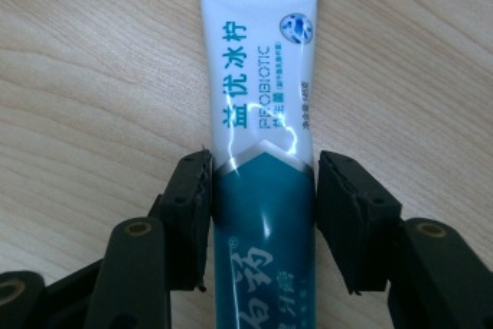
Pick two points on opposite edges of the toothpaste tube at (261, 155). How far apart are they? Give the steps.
Actual span ≈ 2.8 cm
Edges: (214, 155), (312, 155)
Span in pixels = 312 - 214 = 98 px
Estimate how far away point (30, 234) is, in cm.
12.0
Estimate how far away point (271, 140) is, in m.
0.093
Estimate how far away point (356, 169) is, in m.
0.084
